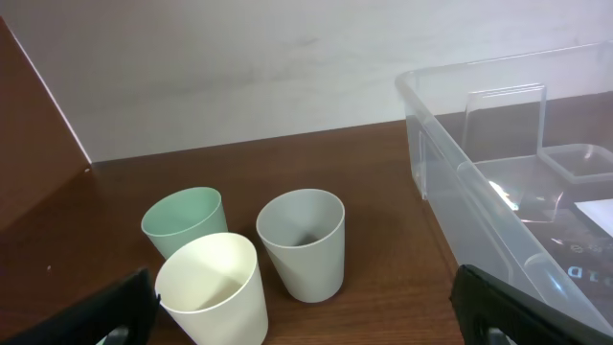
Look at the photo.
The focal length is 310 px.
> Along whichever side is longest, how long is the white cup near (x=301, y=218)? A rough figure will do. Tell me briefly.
Best guess, 10 centimeters.
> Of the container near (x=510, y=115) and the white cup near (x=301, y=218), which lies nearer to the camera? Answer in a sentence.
The white cup is in front.
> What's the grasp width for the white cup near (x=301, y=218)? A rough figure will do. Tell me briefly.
6 centimeters, roughly.
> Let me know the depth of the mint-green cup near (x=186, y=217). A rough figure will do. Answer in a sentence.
The mint-green cup near (x=186, y=217) sits about 35 centimeters away.
